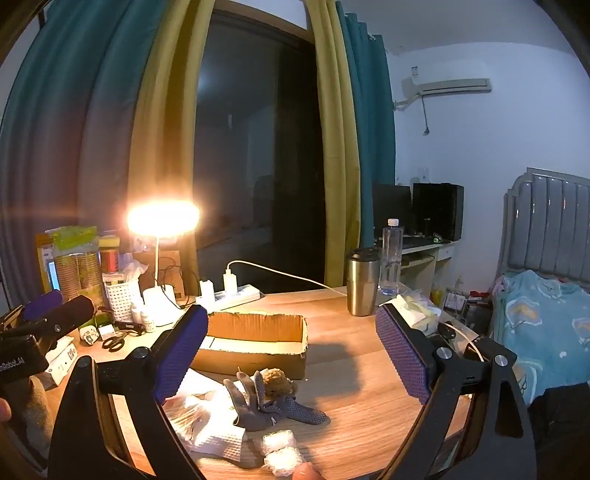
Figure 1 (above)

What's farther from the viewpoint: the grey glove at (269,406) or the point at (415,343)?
the grey glove at (269,406)

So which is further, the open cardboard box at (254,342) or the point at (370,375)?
the open cardboard box at (254,342)

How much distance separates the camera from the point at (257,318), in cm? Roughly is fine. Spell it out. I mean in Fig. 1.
forty-five centimetres

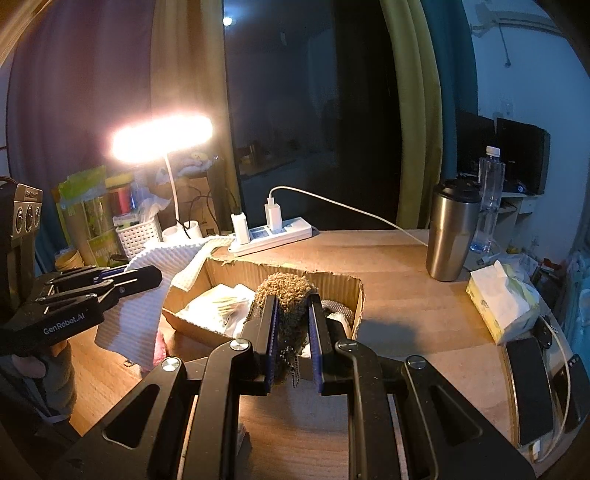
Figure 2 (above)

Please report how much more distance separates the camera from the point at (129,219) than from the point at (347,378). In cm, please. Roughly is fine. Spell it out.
thirty-four centimetres

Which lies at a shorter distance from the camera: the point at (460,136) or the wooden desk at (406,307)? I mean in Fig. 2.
the wooden desk at (406,307)

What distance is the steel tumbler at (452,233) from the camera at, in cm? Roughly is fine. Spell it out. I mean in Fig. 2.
twenty-nine centimetres

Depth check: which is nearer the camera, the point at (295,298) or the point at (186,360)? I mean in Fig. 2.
the point at (295,298)

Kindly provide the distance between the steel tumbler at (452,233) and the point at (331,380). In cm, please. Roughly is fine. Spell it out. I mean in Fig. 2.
thirty-three centimetres

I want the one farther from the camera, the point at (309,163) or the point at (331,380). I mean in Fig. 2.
the point at (309,163)

